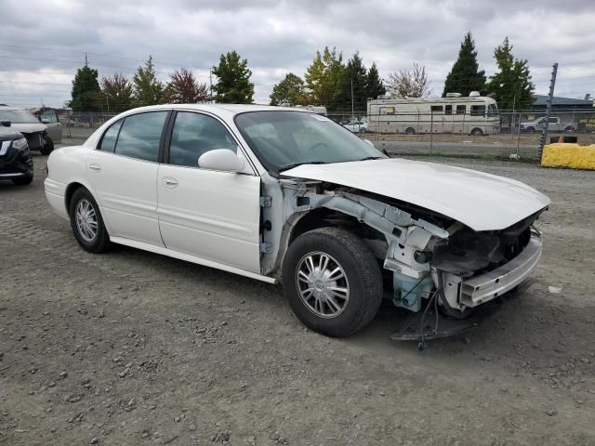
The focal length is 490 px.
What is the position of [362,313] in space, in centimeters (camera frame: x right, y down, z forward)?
(41, 57, 311)

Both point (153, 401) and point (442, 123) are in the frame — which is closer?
point (153, 401)

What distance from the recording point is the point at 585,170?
40.2 ft

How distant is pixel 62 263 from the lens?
16.2 feet

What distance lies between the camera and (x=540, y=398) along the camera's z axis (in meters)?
2.70

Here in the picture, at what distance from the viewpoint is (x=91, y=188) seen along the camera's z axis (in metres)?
4.90

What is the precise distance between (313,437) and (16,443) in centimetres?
141

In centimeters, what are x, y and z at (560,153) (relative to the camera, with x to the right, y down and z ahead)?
(680, -179, 1281)

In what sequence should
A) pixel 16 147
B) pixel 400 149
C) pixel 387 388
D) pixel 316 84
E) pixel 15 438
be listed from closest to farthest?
pixel 15 438 → pixel 387 388 → pixel 16 147 → pixel 400 149 → pixel 316 84

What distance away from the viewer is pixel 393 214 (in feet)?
9.95

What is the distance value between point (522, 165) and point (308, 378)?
12.6 m

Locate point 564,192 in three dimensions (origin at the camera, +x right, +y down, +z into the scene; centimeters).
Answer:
(481, -54, 891)

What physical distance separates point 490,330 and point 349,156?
1754 millimetres

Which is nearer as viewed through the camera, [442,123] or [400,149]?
[400,149]

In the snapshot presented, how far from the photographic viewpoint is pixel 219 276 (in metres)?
4.58

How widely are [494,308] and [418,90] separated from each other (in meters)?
53.6

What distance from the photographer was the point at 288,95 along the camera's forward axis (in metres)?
55.5

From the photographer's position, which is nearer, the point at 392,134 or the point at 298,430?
the point at 298,430

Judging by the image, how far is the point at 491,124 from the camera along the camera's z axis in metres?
26.5

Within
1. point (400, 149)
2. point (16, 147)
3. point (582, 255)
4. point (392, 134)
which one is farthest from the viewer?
point (392, 134)

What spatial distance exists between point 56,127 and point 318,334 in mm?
18589

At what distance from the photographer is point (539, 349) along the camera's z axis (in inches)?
128

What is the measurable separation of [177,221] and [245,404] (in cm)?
192
